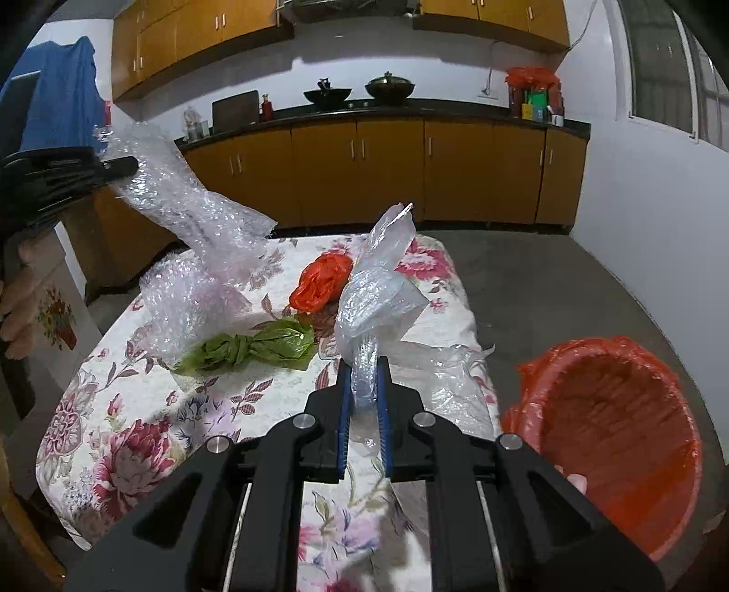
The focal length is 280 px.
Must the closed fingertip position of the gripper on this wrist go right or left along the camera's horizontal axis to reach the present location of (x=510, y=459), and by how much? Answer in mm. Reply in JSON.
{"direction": "right", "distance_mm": 38}

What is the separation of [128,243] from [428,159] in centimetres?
199.6

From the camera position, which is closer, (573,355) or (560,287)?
(573,355)

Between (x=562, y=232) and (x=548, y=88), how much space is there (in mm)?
1134

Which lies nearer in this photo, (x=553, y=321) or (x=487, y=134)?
(x=553, y=321)

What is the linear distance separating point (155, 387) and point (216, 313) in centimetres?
12.0

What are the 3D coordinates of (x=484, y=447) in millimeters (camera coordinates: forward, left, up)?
(67, -34, -43)

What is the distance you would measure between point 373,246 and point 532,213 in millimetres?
1915

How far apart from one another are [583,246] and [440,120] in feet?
4.26

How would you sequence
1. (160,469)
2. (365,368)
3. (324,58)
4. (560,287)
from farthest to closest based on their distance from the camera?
(324,58), (560,287), (160,469), (365,368)

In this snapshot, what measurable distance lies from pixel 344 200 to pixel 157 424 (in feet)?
5.24

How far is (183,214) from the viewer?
19.2 centimetres

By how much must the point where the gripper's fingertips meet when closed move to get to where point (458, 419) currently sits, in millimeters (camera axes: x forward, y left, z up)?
(18, -54, -36)

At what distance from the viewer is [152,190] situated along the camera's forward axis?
6.72 inches

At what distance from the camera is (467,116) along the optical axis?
50.54 inches

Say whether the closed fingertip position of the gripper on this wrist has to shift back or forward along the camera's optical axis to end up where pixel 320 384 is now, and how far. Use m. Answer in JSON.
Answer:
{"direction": "forward", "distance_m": 0.124}

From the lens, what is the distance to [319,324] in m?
0.32

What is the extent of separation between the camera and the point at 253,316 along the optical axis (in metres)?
0.34

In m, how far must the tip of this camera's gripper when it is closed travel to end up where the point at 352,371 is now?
0.02

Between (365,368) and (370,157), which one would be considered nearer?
(365,368)

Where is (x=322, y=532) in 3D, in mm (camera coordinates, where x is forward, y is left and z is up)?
(142, 29, -163)

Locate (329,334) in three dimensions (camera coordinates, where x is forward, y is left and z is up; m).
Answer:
(0.310, 0.038, -0.043)

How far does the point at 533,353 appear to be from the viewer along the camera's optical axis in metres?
0.88

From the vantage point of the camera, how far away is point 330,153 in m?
1.46

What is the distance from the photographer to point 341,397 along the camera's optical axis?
91mm

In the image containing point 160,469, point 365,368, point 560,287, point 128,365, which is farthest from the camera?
point 560,287

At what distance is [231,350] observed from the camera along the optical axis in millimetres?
270
